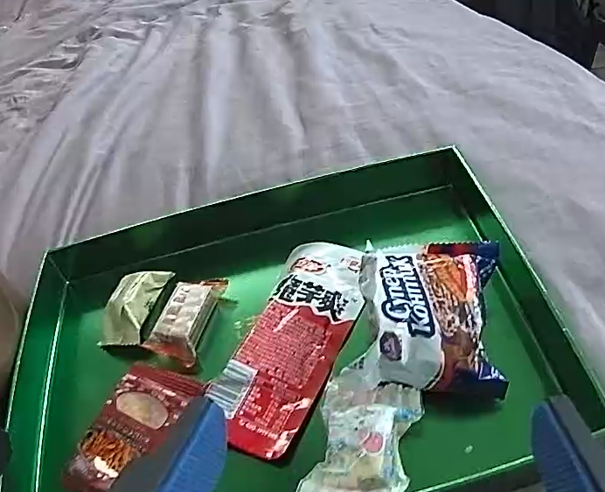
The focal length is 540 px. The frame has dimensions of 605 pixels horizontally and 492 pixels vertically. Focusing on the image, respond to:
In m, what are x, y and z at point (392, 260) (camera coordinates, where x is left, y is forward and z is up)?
(-0.045, 0.269, -0.007)

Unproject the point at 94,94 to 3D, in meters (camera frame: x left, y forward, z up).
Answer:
(0.247, 0.583, 0.176)

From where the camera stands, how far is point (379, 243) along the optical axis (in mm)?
339

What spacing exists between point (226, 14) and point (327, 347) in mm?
604

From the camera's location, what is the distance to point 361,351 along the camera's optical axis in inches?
11.22

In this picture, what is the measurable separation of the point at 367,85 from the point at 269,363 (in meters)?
0.299

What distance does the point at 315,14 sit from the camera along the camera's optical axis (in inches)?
25.58

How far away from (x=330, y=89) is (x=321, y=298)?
246mm

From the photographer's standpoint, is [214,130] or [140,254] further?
[214,130]

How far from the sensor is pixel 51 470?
263mm

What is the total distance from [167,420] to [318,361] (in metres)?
0.086

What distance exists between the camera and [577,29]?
131.1cm

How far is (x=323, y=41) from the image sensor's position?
0.573 metres

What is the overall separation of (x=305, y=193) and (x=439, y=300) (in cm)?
14.0

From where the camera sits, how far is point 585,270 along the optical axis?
0.278 meters

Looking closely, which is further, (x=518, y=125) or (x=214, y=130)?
(x=214, y=130)

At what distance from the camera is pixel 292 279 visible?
1.037 feet

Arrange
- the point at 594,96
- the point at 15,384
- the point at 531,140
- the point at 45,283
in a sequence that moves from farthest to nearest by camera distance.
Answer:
the point at 594,96
the point at 531,140
the point at 45,283
the point at 15,384

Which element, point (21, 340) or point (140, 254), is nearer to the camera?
point (21, 340)

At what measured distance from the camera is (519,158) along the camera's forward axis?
36.1 centimetres

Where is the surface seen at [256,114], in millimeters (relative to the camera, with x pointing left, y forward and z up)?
(43, 472, 117)

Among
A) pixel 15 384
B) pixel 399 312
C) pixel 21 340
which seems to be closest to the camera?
pixel 399 312

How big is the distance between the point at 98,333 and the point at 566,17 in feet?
4.831
